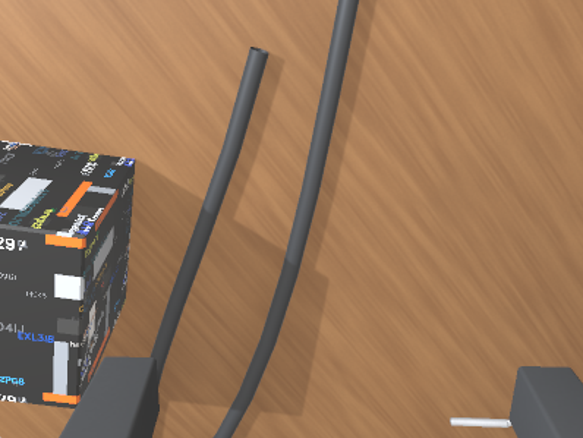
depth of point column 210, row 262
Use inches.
9
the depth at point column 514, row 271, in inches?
9
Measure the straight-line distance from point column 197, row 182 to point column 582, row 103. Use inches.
5
